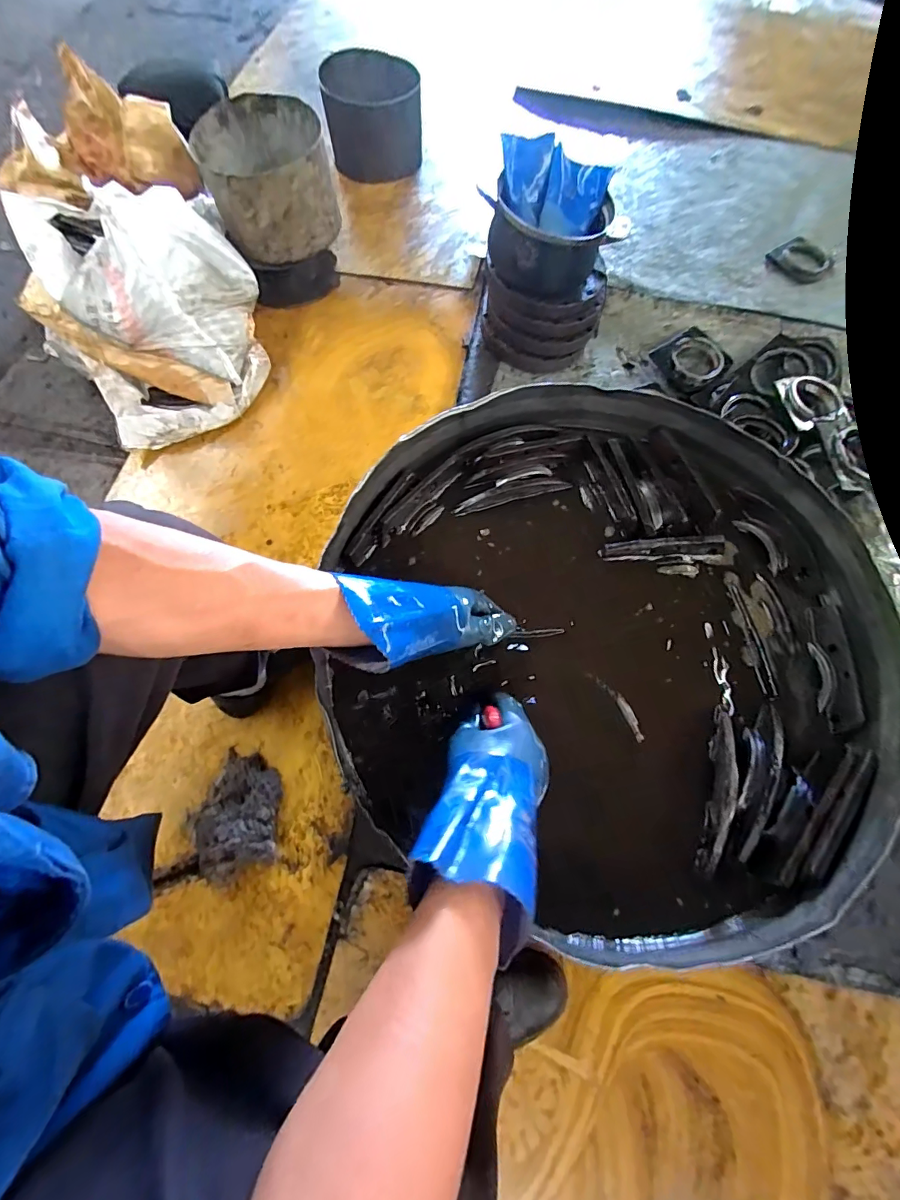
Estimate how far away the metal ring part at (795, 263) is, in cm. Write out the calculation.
Opposite edges: (776, 247), (825, 275)
Real size ~ 14.8 cm
Apparent size = sqrt((825 - 776)**2 + (275 - 247)**2) = 56 px
Focal length ~ 470 px
Depth = focal length * real size / apparent size = 470 * 14.8 / 56 = 124.2 cm
